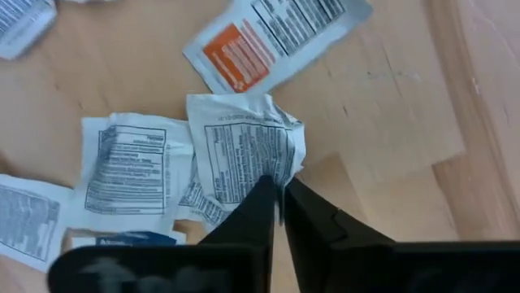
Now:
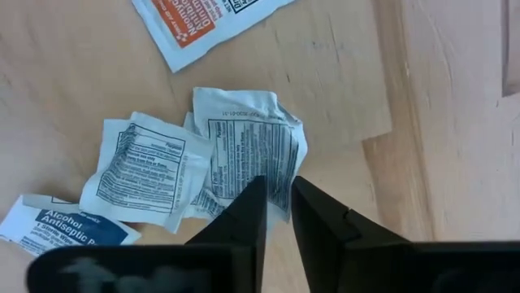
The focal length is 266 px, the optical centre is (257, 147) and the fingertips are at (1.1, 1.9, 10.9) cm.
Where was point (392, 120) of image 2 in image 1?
[465, 140]
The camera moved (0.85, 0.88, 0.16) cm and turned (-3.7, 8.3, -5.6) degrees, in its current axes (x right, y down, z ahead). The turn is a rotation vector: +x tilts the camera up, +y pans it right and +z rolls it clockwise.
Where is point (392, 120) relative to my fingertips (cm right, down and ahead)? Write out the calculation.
Same point in image 1: (465, 140)
Lens distortion: small
Corrected for the turn = (465, 140) rotated by (3.7, -8.3, 5.6) degrees = (410, 141)
Disparity in y = 141 - 120 = 21 px
Pixels from centre = 141 - 147 = -6 px
Depth = (focal length × move down - pixels from centre × move ahead) / disparity = (266 × 0.88 - (-6) × 0.16) / 21 = (234.08 - (-0.96)) / 21 = 235.04 / 21 = 11.2 cm
Right of the camera = (x - centre x) × depth / focal length = (392 - 257) × 11.2 / 266 = 5.7 cm
Down from the camera = (y - centre y) × depth / focal length = (120 - 147) × 11.2 / 266 = -1.1 cm
Offset = (right, down, depth) - fingertips = (5.7, -1.1, 11.2) - (1.1, 1.9, 10.9) = (4.6, -3.0, 0.3) cm
Between the fingers? no
